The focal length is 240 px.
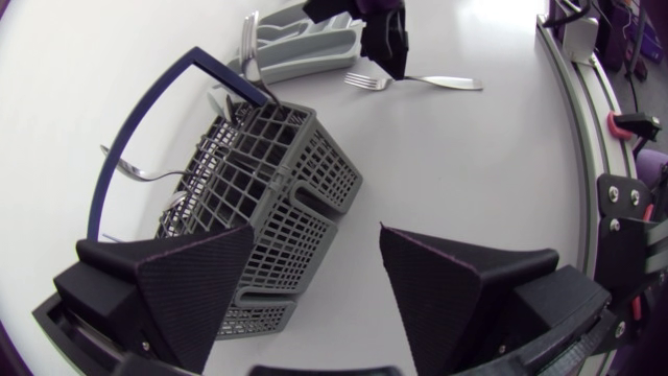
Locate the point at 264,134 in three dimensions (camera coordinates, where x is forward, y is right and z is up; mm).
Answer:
(191, -50, 30)

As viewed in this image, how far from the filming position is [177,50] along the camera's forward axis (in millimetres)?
589

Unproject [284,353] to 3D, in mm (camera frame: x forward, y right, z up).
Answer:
(211, -46, -211)

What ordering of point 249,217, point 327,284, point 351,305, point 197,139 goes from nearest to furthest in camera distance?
point 249,217 → point 351,305 → point 327,284 → point 197,139

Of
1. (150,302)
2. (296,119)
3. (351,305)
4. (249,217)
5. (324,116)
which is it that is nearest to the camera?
(150,302)

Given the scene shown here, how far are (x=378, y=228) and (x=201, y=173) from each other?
0.19 m

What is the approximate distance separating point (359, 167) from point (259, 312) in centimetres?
19.2

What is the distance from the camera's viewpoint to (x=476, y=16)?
28.7cm

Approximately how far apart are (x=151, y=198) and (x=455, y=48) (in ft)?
2.62

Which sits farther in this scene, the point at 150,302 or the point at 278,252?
the point at 278,252

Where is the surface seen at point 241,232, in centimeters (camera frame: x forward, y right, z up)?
(9.4, -3.5, -2.6)

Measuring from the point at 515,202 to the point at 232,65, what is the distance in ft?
1.99

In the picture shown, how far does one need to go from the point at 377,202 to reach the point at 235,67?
0.48 metres

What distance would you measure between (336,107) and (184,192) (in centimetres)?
23.6

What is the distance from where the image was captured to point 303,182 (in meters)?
0.19

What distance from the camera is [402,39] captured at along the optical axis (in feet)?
0.69

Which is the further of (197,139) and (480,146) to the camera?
(197,139)

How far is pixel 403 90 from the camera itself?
0.29 metres

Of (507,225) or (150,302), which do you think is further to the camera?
(507,225)

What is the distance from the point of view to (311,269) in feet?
0.77

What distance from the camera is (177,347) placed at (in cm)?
4.2

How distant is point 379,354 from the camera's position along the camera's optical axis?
171 millimetres

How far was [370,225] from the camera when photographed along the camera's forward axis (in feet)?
0.78
